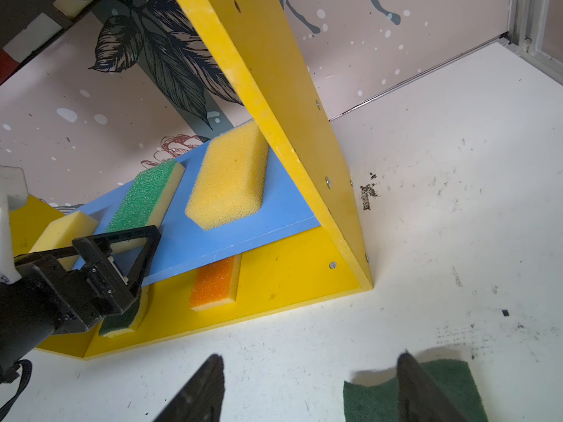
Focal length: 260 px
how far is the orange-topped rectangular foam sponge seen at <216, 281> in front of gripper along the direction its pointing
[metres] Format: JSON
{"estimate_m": 0.236}
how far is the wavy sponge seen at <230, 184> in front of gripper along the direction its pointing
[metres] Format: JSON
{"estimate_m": 0.162}
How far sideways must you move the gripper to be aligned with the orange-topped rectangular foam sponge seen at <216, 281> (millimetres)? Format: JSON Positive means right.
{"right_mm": -130}
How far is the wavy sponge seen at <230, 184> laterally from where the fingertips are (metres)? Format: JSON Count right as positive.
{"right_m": -0.069}
